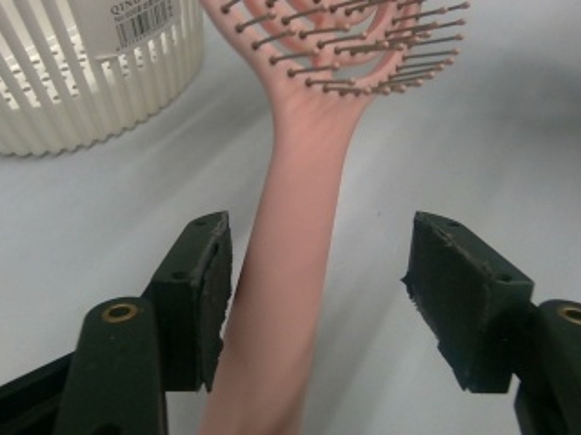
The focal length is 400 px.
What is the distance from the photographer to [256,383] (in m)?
0.093

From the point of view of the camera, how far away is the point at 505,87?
25.6 centimetres

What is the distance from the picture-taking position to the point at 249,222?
0.180 metres

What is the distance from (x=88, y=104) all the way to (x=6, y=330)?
0.320 feet

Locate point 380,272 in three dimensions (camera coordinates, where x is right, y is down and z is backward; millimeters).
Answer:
(39, 24, -171)

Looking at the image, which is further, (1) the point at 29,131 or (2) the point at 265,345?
(1) the point at 29,131

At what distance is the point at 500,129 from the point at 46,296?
24.7 centimetres

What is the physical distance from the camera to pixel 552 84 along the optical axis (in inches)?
10.33

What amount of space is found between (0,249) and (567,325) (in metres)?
0.191

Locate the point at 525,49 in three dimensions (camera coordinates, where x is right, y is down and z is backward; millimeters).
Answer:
(170, -121, -284)

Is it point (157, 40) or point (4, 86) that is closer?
point (4, 86)

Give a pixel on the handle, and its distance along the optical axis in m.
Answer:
(293,225), 0.097 m

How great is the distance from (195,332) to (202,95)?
0.602 ft

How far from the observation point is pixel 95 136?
188 mm

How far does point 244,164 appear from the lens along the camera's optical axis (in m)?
0.199

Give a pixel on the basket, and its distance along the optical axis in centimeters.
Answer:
(57,82), 15.7 centimeters

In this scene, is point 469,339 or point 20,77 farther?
point 20,77

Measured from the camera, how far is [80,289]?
155mm

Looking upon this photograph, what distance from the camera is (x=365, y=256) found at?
0.575 ft
